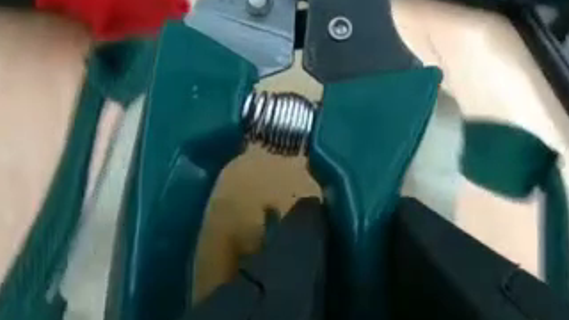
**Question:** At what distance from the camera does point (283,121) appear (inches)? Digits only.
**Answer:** 4.0

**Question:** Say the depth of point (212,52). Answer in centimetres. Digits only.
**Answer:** 10.7

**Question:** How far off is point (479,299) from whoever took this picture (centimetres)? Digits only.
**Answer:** 6.7

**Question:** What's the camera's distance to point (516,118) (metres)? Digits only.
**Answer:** 0.465

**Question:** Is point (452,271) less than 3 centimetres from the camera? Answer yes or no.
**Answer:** No.

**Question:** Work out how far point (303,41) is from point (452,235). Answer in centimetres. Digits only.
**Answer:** 4.4

